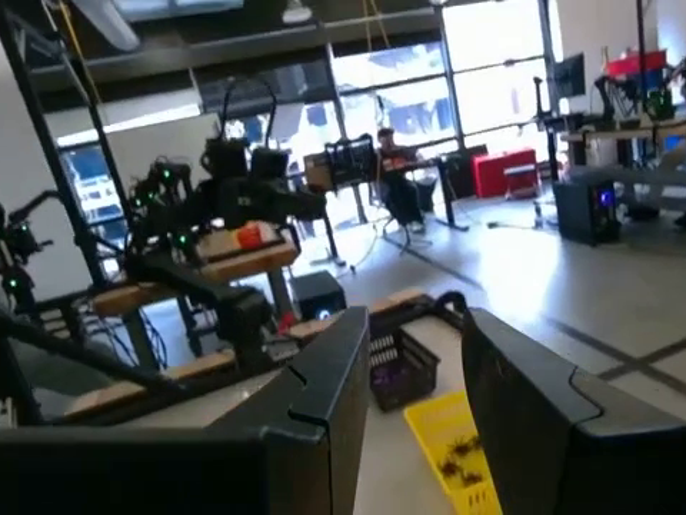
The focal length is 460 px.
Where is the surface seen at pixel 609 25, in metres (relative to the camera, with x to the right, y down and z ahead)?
(2.498, -2.180, 4.121)

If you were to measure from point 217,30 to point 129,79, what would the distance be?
1.037 meters

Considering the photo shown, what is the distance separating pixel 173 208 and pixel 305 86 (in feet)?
15.101

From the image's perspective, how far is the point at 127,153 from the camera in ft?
14.968

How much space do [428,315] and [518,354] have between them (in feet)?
3.106

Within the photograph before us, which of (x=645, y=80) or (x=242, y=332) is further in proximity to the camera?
(x=645, y=80)

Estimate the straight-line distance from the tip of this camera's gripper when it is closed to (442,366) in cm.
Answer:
70.6

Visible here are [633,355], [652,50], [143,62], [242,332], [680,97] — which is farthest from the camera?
[143,62]

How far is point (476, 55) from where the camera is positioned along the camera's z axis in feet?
16.640

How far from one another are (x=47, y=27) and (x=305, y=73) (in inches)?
124.89

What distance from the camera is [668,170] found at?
3368 millimetres

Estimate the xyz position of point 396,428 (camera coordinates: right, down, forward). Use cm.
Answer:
(7.4, 23.5, 63.3)

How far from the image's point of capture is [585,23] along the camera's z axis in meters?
4.338

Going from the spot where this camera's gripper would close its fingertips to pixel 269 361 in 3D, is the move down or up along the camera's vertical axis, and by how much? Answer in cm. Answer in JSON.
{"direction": "down", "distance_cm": 18.4}

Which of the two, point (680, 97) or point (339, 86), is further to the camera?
point (339, 86)

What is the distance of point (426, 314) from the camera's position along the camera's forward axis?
100.9cm

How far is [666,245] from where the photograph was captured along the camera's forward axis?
10.635 ft

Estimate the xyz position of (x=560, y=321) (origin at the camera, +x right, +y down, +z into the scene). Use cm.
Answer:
(126.9, 37.1, 260.4)

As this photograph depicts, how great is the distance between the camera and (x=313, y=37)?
5037 millimetres

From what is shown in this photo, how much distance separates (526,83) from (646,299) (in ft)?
11.313

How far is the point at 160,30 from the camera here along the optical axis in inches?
191.93

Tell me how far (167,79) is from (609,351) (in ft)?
15.623

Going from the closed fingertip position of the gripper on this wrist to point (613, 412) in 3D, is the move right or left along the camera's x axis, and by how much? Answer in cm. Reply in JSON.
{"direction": "right", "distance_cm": 1.7}

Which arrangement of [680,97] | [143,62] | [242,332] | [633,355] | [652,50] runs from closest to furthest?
[242,332] < [633,355] < [680,97] < [652,50] < [143,62]

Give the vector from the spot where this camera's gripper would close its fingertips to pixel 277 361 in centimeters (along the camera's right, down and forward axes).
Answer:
(-14.5, 18.5, 81.5)

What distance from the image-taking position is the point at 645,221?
3.874 metres

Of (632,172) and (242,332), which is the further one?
(632,172)
